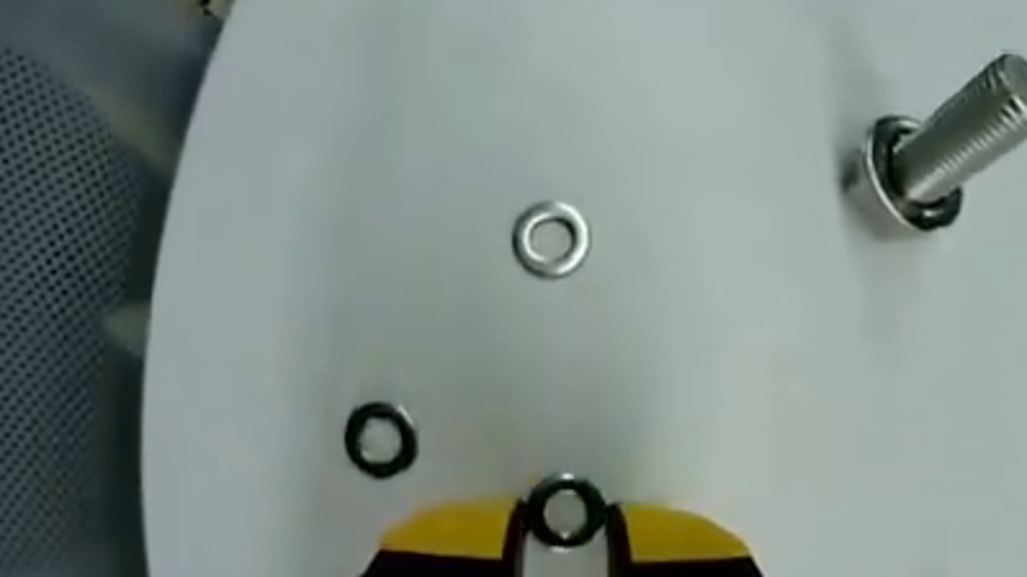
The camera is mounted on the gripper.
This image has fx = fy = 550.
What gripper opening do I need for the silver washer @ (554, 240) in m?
0.019 m

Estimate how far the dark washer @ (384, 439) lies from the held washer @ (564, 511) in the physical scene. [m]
0.047 m

